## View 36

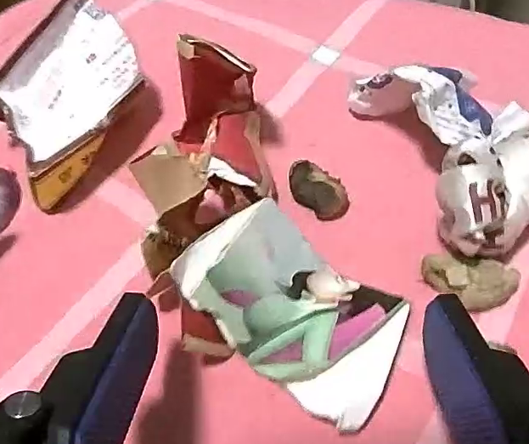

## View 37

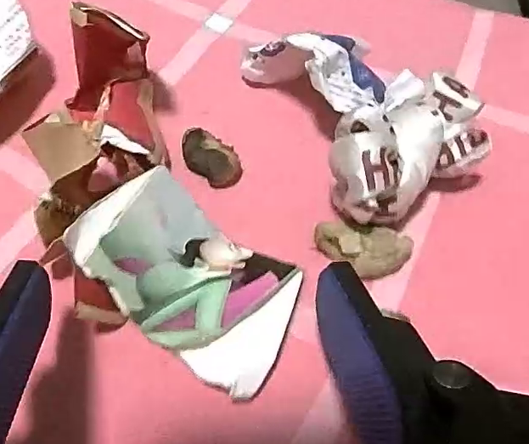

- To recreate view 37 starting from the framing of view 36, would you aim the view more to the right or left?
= right
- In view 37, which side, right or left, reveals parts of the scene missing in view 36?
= right
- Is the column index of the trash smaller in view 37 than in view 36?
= yes
